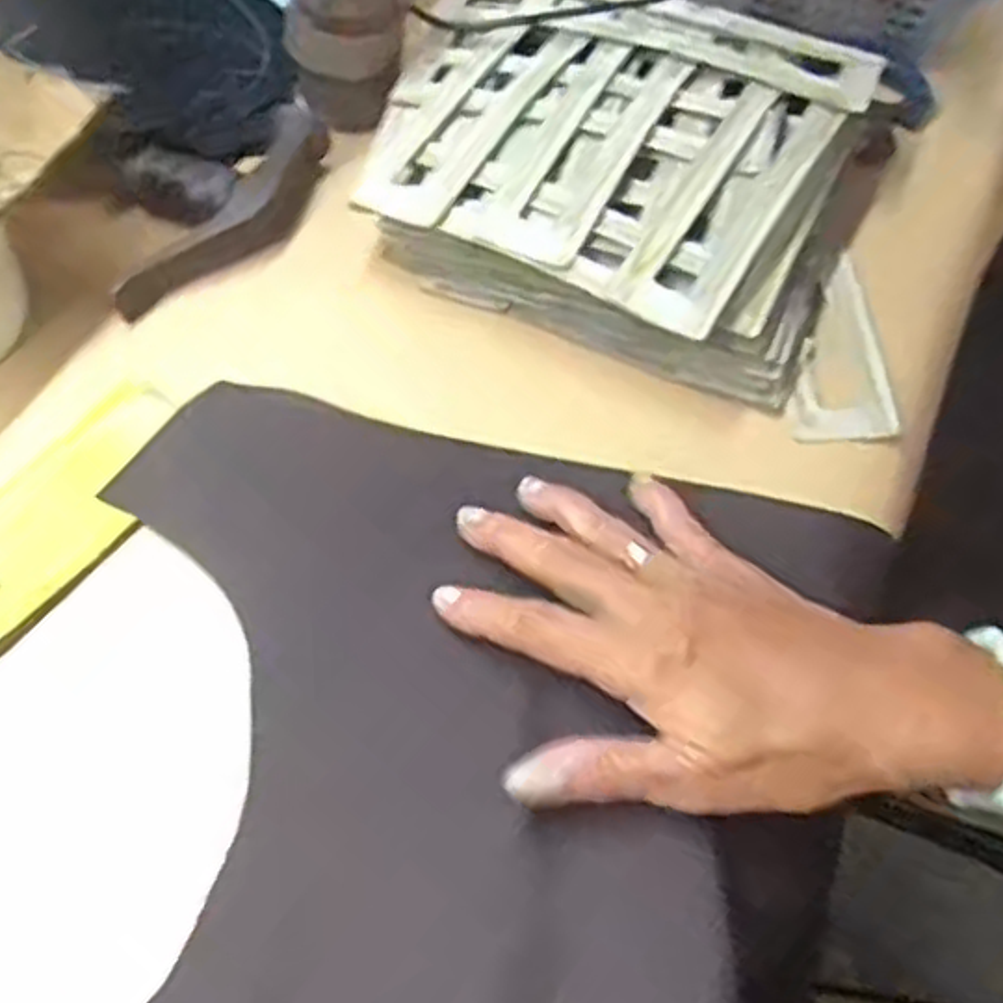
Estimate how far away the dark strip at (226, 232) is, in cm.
45.8
